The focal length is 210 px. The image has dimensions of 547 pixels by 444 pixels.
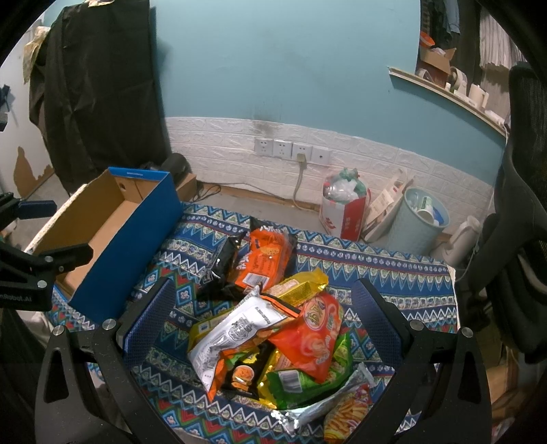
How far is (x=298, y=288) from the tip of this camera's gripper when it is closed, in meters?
0.163

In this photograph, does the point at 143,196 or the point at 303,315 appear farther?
the point at 143,196

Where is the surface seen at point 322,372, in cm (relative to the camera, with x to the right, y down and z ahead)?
(6.8, 17.7, 19.4)

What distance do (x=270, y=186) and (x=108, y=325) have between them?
1.012 meters

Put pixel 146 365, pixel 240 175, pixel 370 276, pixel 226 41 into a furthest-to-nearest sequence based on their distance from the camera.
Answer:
pixel 240 175 > pixel 226 41 > pixel 370 276 > pixel 146 365

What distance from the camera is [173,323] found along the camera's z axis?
284mm

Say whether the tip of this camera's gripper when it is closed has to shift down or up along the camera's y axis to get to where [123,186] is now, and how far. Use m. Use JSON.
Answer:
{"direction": "up", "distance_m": 0.125}

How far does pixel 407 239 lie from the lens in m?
0.726

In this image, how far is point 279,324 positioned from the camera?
203 mm

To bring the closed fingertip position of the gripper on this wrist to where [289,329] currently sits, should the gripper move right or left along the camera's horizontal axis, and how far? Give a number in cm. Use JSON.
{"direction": "right", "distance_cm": 2.8}

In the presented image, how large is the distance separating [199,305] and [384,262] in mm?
351

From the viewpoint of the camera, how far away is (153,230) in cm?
36.4

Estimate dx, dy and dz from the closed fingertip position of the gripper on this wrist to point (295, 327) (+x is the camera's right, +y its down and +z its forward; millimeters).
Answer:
(35, 88, 93)

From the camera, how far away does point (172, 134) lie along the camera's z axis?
987mm

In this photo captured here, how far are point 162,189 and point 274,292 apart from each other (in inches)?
10.80

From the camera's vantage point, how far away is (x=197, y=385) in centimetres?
21.9

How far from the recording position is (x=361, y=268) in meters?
0.365

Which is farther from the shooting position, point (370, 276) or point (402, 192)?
point (402, 192)

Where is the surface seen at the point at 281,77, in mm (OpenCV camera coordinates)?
(63, -553, 673)

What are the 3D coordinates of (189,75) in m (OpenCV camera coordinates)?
(-0.338, -0.657, 0.745)

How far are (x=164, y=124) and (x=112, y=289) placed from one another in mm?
967

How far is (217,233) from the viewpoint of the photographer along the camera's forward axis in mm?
421

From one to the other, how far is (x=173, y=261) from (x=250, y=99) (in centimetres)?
72.2

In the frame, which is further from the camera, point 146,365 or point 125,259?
point 125,259

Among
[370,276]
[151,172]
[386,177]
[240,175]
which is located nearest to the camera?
[370,276]

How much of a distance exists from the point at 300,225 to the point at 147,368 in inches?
33.62

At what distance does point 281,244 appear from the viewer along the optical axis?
1.096 ft
